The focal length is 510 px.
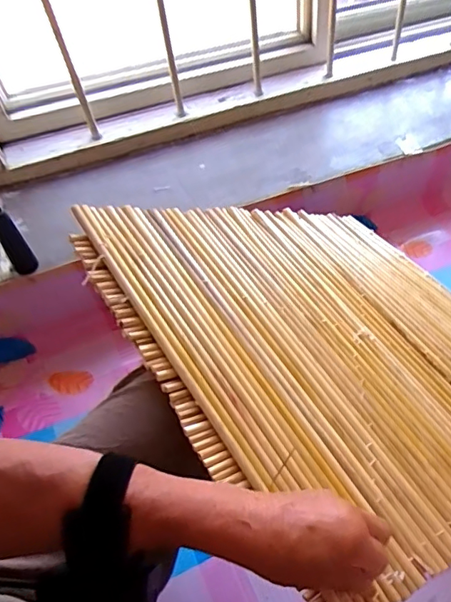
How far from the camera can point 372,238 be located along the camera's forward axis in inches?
29.15

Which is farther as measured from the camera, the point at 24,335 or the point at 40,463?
the point at 24,335

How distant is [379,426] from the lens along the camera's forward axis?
478 mm

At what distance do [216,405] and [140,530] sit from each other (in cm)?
15.5

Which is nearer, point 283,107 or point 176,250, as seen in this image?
point 176,250

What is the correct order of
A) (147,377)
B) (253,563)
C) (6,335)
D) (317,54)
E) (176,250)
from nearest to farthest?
1. (253,563)
2. (147,377)
3. (176,250)
4. (6,335)
5. (317,54)

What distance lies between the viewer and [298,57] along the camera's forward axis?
110.9 centimetres

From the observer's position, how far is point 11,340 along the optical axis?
0.983 metres

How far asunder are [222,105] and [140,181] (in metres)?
0.240

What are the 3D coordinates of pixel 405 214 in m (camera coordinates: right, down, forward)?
(0.405, -0.189, 1.094)

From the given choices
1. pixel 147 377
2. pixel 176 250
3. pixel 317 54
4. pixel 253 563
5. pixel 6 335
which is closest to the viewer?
pixel 253 563

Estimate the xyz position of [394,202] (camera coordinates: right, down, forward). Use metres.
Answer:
(0.371, -0.209, 1.070)

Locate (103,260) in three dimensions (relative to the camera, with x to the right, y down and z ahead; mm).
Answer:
(-107, -35, 530)

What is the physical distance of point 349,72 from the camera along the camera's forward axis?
3.688ft

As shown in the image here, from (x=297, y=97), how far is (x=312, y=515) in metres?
0.974

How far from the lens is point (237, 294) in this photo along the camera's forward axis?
1.814 feet

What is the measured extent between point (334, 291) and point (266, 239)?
0.105 meters

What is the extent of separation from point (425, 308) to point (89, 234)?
39.9 centimetres

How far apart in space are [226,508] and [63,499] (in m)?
0.094

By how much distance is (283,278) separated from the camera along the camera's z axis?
0.599 metres

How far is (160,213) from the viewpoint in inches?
23.49

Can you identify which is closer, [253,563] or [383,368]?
[253,563]

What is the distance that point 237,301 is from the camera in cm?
54.7
